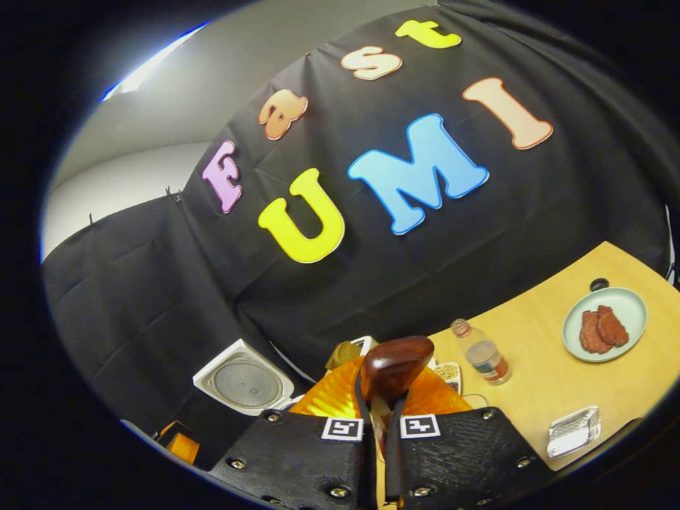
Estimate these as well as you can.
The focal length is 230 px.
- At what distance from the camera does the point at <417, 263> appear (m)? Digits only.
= 0.689
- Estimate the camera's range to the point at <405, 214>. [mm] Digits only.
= 662
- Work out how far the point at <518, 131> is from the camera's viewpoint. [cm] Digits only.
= 41.3
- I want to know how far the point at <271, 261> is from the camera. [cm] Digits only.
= 89.6
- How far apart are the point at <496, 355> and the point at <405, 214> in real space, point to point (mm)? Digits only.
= 509
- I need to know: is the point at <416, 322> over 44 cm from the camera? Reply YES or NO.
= YES
